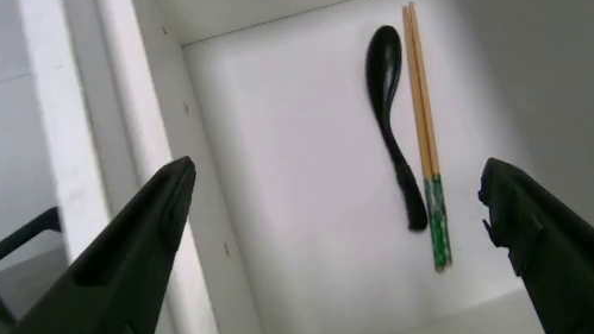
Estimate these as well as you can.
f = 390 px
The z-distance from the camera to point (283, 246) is 30.2cm.
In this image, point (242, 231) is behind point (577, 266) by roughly 23.2cm.
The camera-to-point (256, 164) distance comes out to 31.8cm.
